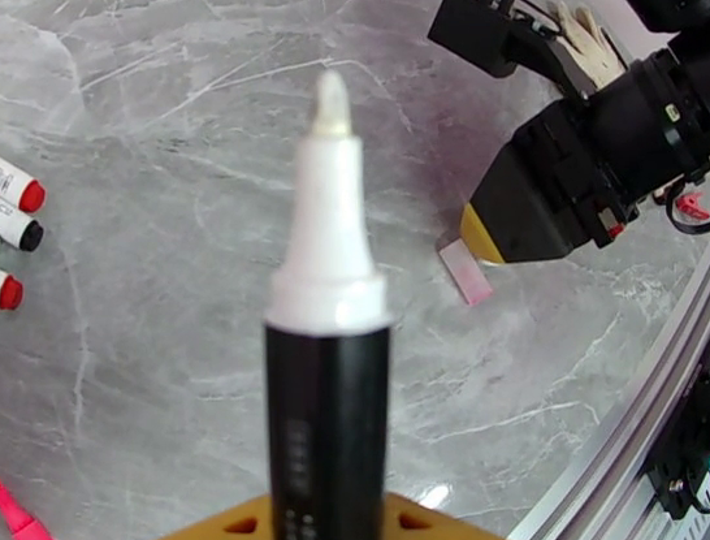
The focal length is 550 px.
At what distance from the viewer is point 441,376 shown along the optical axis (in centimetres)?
28.5

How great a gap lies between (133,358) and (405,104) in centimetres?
22.3

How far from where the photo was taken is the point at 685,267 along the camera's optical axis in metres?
0.42

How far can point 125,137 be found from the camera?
0.25 m

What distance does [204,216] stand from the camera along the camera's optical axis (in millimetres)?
257

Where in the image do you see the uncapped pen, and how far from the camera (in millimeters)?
[329, 381], 55 millimeters

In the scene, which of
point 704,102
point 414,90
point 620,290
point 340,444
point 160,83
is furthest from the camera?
point 620,290

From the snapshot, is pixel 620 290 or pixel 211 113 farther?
pixel 620 290

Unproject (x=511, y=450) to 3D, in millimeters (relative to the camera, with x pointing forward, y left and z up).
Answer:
(288, -89, -103)

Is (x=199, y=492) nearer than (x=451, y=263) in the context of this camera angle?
Yes

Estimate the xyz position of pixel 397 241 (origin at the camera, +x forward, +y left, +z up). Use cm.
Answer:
(29.9, -2.3, 1.6)

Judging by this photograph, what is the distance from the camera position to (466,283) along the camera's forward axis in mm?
307

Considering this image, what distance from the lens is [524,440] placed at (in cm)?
29.4

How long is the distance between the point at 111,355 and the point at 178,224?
7.1 centimetres

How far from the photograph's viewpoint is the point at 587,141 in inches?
8.74

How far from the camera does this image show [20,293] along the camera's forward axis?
201 mm

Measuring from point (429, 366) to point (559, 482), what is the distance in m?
0.12

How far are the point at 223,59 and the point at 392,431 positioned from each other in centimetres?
22.3
